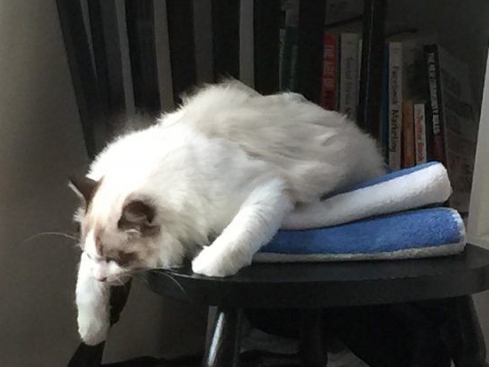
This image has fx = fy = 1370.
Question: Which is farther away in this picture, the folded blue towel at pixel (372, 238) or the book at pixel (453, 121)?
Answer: The book.

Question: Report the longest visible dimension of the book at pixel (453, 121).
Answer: Approx. 0.9 ft.

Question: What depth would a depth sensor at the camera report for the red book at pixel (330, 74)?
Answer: Approx. 7.1 ft.

